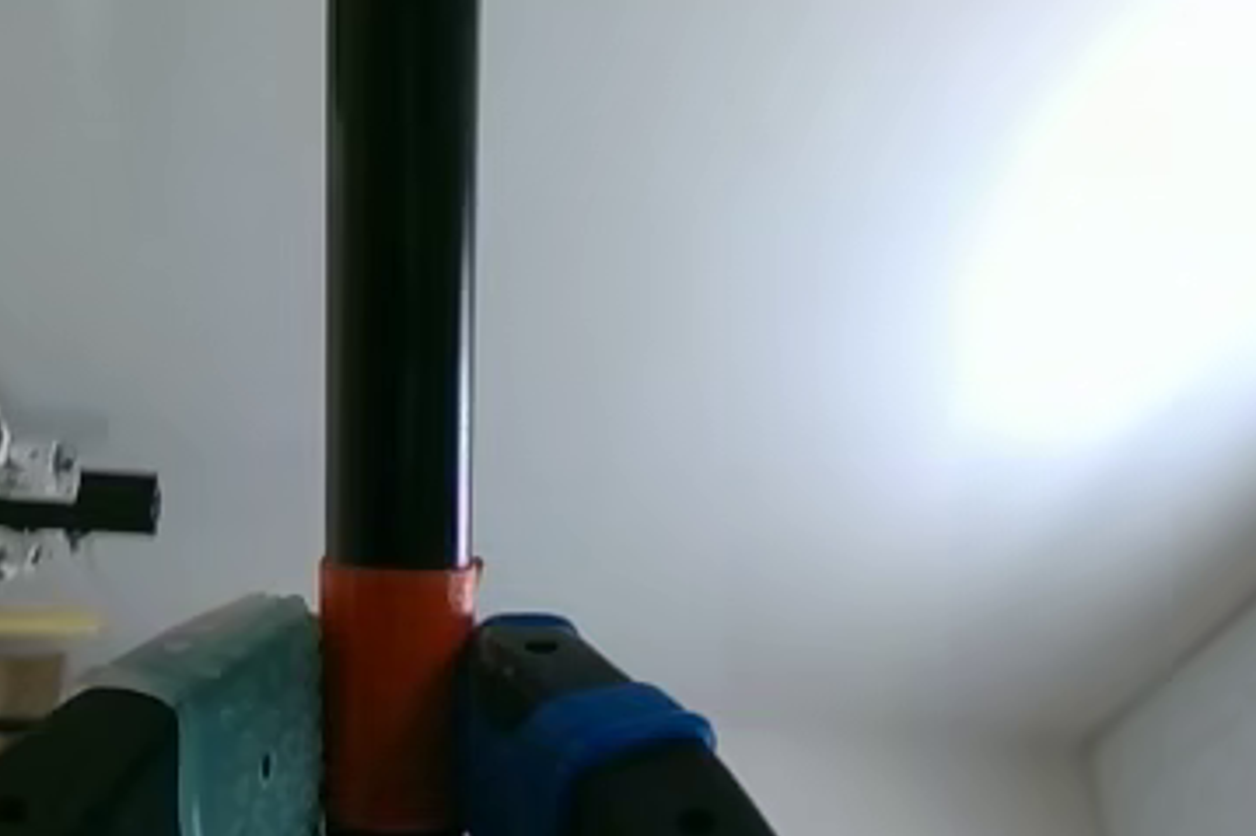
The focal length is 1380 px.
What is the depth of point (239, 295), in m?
1.700
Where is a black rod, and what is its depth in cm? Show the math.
Pixel: (400, 208)
Endpoints: (319, 624), (466, 626)
Apparent size = √((466 - 319)² + (626 - 624)²) = 147 px
Real size ≈ 1.2 cm
Distance from the camera = focal length · real size / apparent size = 1380 · 1.2 / 147 = 11.3 cm
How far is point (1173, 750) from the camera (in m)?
2.663
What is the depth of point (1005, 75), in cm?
145.4
